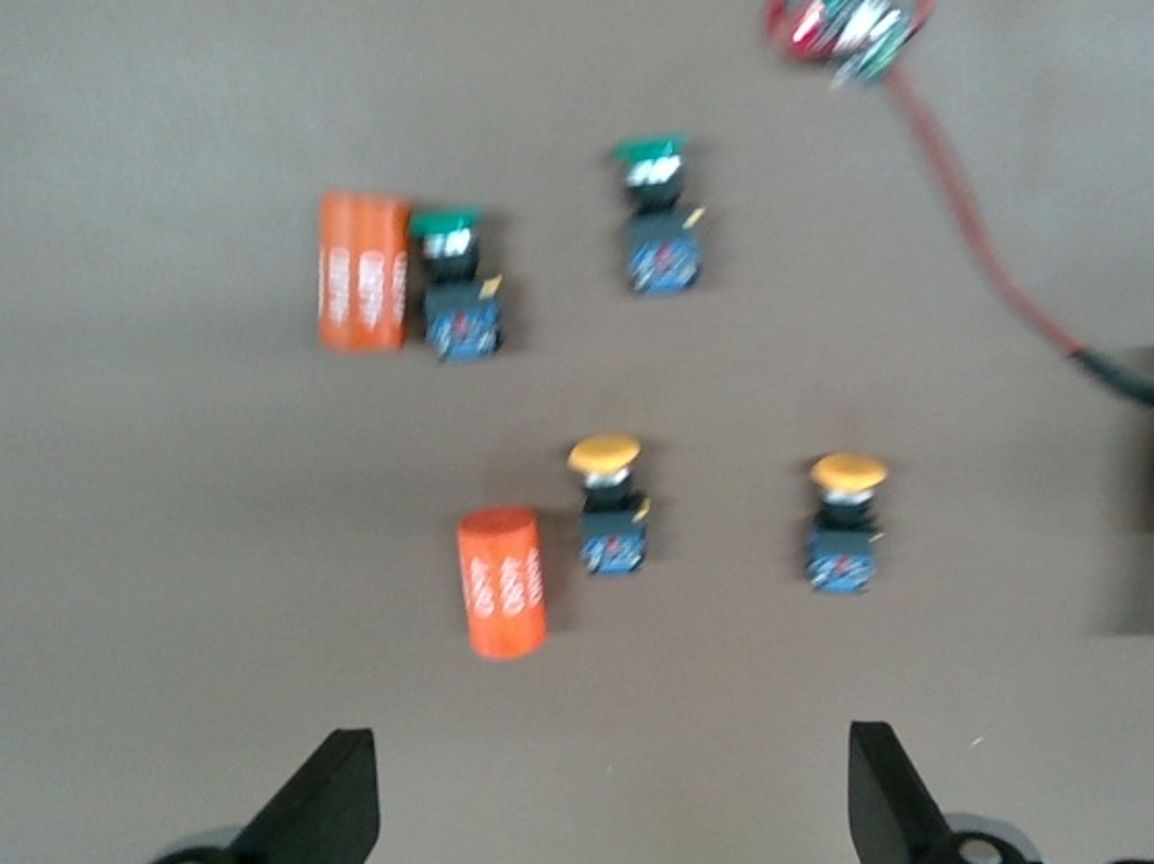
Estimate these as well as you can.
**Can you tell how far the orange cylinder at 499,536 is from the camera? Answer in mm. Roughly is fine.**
Roughly 456 mm from the viewpoint.

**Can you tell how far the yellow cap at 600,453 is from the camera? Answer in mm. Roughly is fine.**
Roughly 458 mm from the viewpoint.

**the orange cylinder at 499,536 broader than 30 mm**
Yep.

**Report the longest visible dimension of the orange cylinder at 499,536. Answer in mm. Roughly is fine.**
Around 88 mm, longest side.

